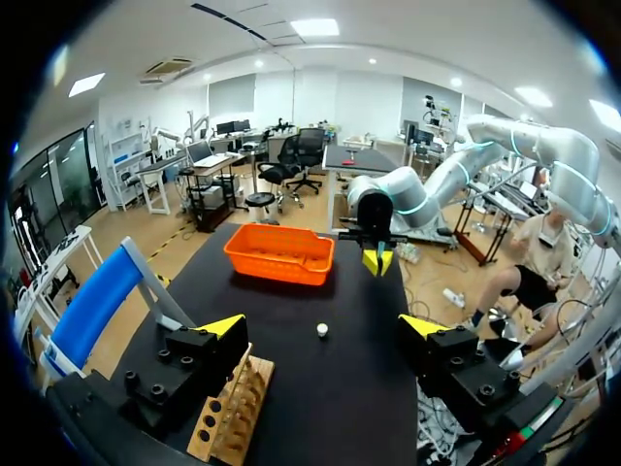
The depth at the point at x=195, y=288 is 0.5 metres.
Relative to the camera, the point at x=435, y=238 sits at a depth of 2.0 metres.
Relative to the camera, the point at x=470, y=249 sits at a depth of 2.0 metres.
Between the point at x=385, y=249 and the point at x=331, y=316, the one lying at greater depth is the point at x=331, y=316.
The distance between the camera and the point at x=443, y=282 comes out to 1.6 metres.
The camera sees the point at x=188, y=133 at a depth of 2.4 metres.
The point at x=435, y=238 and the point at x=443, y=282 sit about 0.6 metres from each other.
